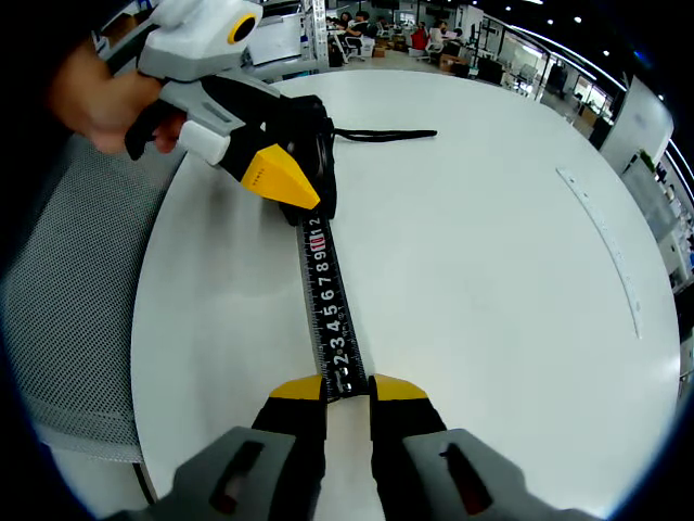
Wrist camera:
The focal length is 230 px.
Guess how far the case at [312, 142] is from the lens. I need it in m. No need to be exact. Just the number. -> 0.13
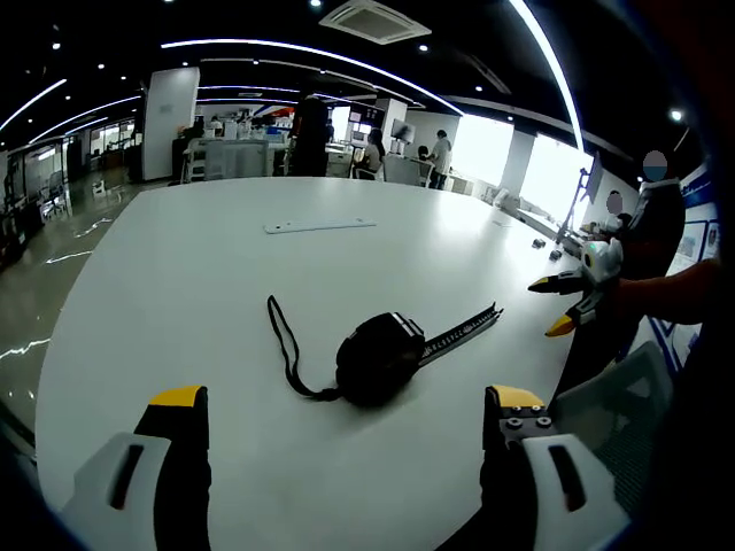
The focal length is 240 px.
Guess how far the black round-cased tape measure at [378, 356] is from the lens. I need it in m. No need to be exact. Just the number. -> 0.19
